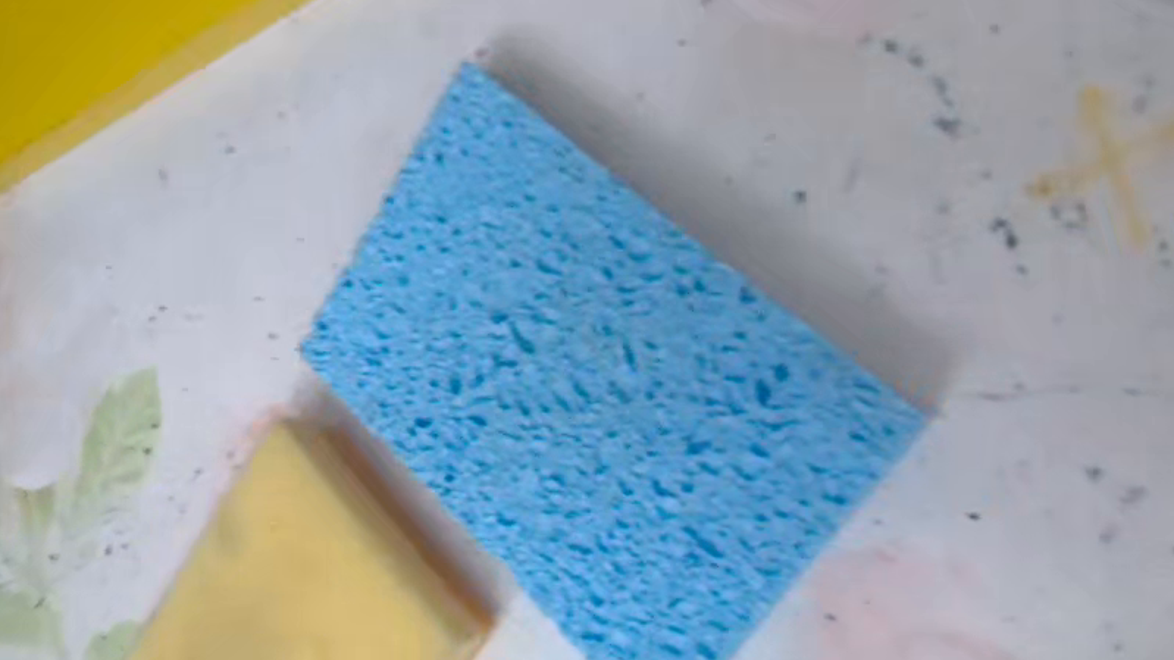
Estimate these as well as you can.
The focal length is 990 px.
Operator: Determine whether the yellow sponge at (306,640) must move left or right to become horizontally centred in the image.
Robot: Right.
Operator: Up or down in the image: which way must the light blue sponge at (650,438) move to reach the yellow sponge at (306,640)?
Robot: Down.
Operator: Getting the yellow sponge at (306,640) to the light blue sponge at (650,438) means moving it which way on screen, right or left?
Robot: Right.
